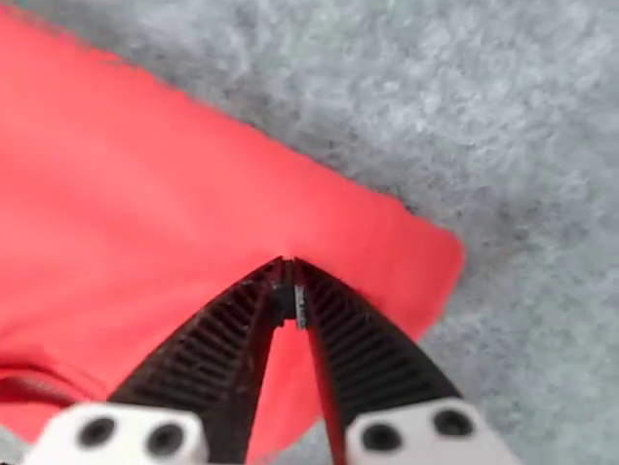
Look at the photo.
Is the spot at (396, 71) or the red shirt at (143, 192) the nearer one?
The spot at (396, 71)
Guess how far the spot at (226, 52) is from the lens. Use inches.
4.3 in
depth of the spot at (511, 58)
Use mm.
105 mm
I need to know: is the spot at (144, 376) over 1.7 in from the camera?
Yes
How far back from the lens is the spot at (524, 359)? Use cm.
15.4 cm
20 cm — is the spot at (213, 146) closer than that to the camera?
Yes
